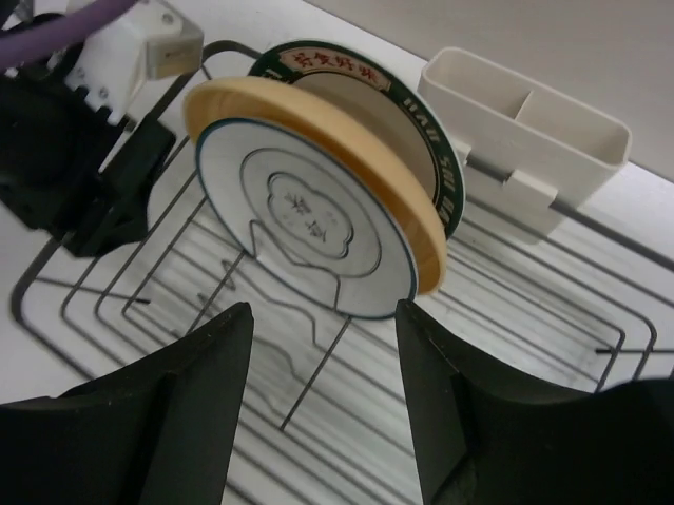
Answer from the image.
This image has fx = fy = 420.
Q: Compared with pixel (x=457, y=299), is pixel (x=620, y=164) farther from the camera? Answer yes or no.
A: No.
Q: Pixel (x=621, y=338) is how far from the camera? Reply in plain English.
A: It's about 0.344 m away.
Q: How far would I have to move to get from pixel (x=519, y=20) to pixel (x=641, y=147) in a straight line? Reply in plain English.
A: I'd say 0.157 m.
Q: As seen in the photo, which lies farther from the camera: pixel (x=641, y=147) or pixel (x=542, y=17)? Reply in plain English.
A: The farther one is pixel (x=641, y=147).
Q: Based on this photo, what's the distance between pixel (x=542, y=17) and pixel (x=621, y=338)? Reply in plain English.
A: I get 0.265 m.
Q: Work out how far pixel (x=620, y=164) is from pixel (x=457, y=299). Reply in plain English.
A: They're about 0.166 m apart.
Q: Report the depth value at pixel (x=530, y=41). Reply in plain English.
A: I'd say 0.335 m.
